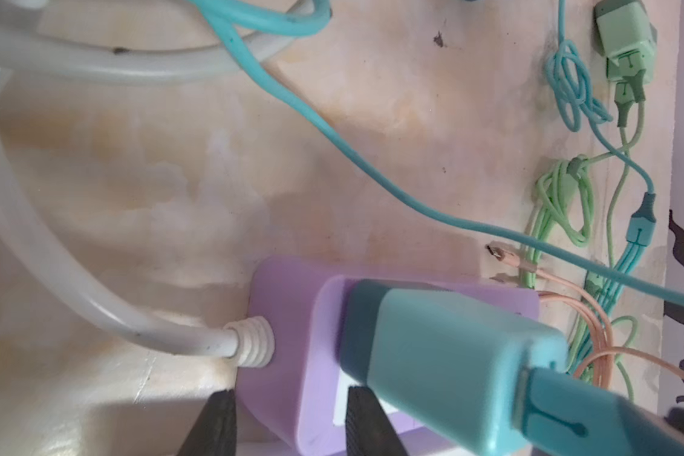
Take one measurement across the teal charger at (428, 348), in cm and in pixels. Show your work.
Actual span: about 4.3 cm
Endpoints: (345, 307), (516, 392)
Span in the image = sqrt((516 - 345)^2 + (392 - 307)^2) = 191 px
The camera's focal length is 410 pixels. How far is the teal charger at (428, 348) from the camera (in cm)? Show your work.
Depth = focal length * actual span / span in the image = 410 * 4.3 / 191 = 9.2 cm
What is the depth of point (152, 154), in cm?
11.3
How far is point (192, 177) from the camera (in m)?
0.121
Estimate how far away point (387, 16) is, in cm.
17.4
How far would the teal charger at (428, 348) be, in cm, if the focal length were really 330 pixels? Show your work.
Depth = focal length * actual span / span in the image = 330 * 4.3 / 191 = 7.4 cm
